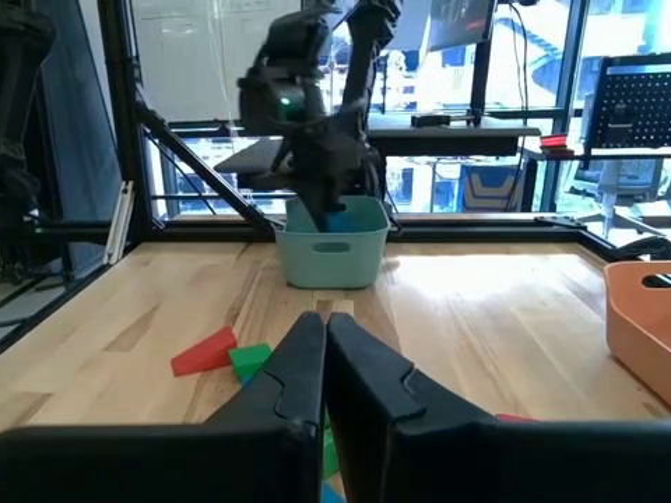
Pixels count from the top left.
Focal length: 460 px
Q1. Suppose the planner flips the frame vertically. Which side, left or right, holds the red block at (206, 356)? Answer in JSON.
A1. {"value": "left"}

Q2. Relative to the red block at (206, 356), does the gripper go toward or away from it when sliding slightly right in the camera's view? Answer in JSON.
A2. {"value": "away from"}

